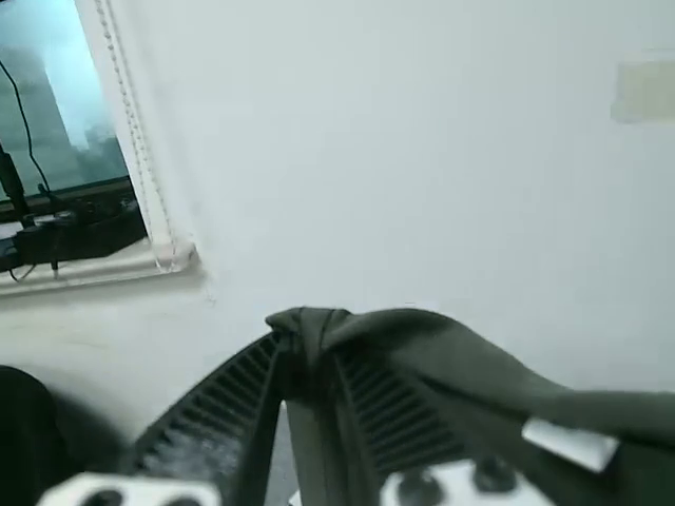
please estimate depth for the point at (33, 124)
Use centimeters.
69.2 cm
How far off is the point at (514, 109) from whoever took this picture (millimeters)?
514 mm
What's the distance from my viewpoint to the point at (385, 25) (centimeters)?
51.0 cm
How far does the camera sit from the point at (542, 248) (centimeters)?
56.0 cm
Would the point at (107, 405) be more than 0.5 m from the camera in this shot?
yes
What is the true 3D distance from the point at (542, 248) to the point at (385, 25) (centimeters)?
30.7 cm
